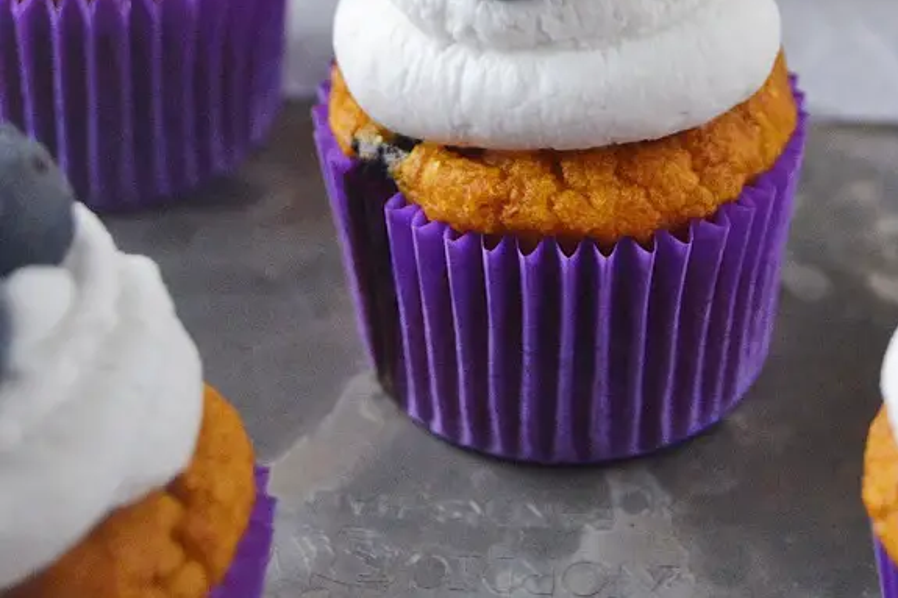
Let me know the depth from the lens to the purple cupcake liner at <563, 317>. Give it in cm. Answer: Roughly 24cm.
